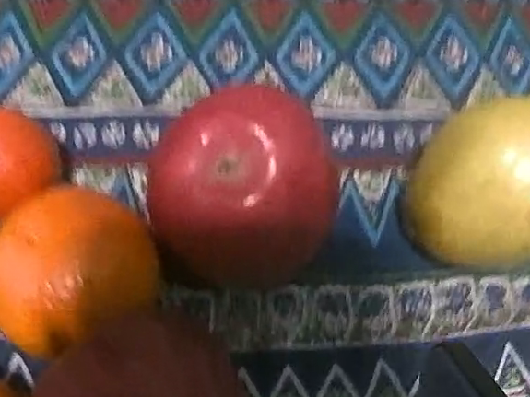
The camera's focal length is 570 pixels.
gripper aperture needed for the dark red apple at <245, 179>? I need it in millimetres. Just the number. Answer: 65
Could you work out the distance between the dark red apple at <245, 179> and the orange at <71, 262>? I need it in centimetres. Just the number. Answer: 6.2
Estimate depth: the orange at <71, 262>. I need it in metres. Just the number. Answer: 0.178
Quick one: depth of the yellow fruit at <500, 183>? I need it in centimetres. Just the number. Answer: 17.6
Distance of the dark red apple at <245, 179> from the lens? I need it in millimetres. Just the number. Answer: 183
